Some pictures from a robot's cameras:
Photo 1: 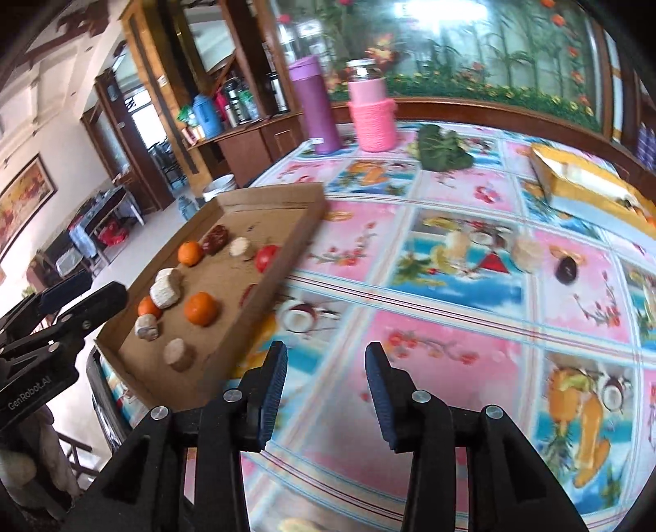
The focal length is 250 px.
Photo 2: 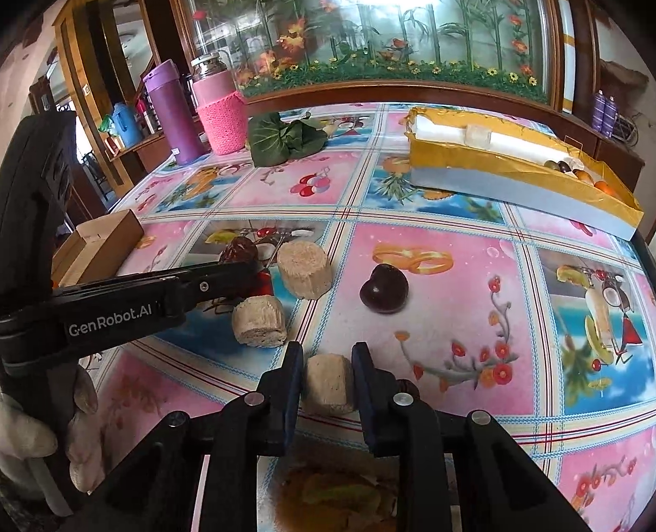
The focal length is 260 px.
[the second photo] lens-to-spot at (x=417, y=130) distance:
0.31 m
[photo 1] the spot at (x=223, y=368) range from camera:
0.18 m
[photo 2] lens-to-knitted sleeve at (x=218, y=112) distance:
0.34 m
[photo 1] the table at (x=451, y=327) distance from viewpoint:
0.17 m
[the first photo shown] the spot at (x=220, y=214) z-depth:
0.39 m
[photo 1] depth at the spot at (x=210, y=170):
1.86 m
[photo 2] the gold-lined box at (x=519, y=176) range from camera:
0.17 m
